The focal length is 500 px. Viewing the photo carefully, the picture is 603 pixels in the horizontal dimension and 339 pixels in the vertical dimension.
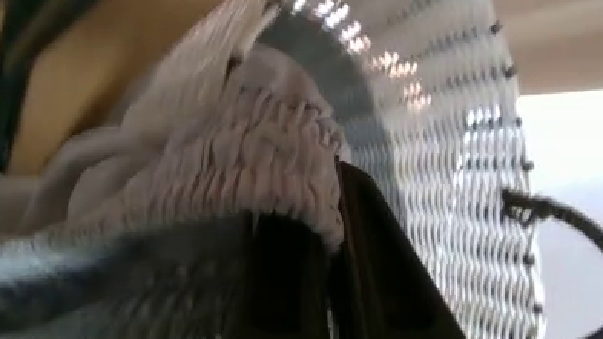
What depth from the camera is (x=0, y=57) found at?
489 millimetres

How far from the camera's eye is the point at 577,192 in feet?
2.535

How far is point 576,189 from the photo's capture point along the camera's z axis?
2.527 ft

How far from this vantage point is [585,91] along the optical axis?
0.737 metres

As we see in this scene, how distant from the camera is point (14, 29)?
0.490m

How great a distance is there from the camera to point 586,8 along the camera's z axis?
0.620 metres

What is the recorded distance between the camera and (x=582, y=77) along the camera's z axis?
716mm

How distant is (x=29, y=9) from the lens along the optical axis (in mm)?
499
